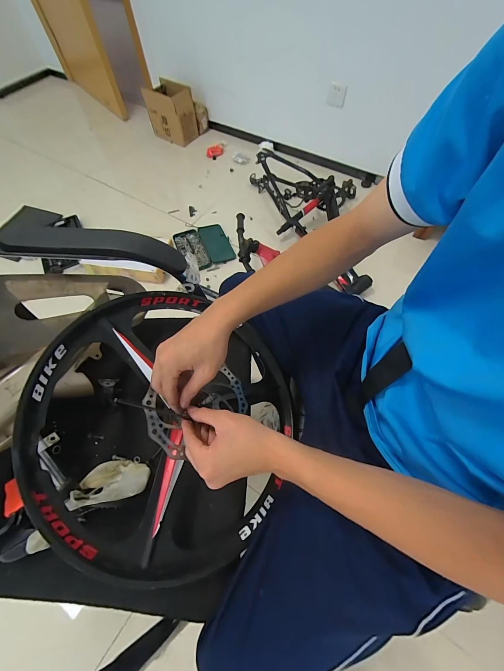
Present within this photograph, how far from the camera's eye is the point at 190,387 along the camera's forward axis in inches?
13.67

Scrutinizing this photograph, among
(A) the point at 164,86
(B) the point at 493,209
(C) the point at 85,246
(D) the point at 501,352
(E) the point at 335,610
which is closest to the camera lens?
(B) the point at 493,209

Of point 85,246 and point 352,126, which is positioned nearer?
point 85,246

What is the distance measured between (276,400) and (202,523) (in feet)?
0.76

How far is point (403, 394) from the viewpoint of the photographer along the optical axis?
366mm

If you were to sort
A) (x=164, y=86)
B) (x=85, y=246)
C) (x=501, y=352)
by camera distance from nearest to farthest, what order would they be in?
(x=501, y=352) → (x=85, y=246) → (x=164, y=86)

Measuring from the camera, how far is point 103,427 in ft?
1.57

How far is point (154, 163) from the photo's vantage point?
1597 millimetres

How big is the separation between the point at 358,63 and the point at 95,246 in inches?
56.52

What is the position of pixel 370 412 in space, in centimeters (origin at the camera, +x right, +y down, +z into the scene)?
(17.5, 11.4, 40.6)

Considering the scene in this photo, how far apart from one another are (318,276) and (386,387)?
0.576 feet

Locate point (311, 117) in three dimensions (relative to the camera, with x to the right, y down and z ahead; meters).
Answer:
(0.313, -1.156, 1.452)

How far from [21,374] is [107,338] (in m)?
0.12

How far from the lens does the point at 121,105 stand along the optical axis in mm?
2018

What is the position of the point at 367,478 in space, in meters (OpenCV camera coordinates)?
(0.118, 0.146, 0.280)

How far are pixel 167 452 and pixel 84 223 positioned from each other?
1.51 m

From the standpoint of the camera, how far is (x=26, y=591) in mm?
388

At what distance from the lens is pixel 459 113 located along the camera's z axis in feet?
0.71

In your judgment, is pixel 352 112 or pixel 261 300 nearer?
pixel 261 300

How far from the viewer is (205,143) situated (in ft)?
5.62

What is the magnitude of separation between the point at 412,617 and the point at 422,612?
0.01m

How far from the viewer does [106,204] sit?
1.50m
